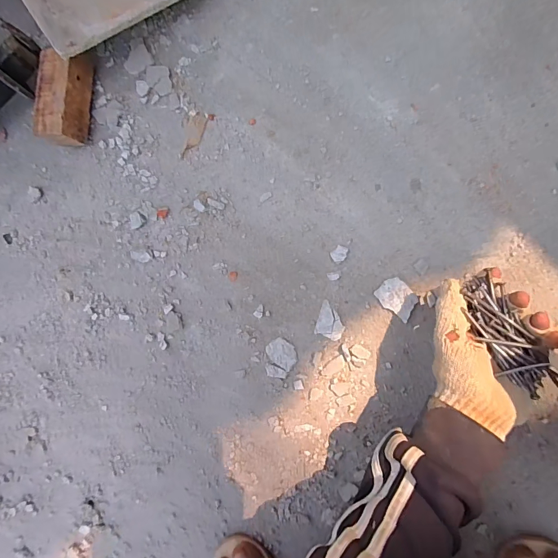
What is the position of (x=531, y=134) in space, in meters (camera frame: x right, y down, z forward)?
(0.264, -0.151, 0.383)

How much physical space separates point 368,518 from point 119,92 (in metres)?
0.546

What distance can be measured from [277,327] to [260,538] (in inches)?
10.33

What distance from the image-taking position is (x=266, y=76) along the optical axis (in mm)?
430

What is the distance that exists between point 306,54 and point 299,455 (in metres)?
0.471

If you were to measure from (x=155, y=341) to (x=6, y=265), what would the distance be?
0.804 ft

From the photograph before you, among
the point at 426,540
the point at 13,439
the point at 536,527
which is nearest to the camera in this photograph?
the point at 426,540

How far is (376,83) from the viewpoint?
40.6cm

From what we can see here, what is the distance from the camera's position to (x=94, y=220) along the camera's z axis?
486 millimetres

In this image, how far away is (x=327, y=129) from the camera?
0.421 metres

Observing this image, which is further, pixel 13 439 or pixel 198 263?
pixel 13 439

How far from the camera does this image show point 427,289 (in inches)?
16.12

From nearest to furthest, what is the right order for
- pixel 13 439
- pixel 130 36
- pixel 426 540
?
pixel 426 540
pixel 130 36
pixel 13 439

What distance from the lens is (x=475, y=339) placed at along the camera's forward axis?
33.0 centimetres

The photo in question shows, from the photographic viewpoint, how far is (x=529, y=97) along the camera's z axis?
1.242 ft

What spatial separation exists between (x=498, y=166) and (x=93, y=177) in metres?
0.487

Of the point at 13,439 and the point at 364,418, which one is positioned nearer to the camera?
the point at 364,418

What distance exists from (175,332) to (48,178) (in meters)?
0.274

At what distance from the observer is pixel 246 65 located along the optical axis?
0.435 metres

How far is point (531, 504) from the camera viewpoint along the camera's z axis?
1.295ft

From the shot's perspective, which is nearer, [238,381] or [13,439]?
[238,381]

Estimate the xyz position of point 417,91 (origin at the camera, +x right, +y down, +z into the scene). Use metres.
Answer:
(0.151, -0.204, 0.397)

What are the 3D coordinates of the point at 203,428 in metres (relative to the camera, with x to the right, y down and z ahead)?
(-0.096, 0.190, 0.465)
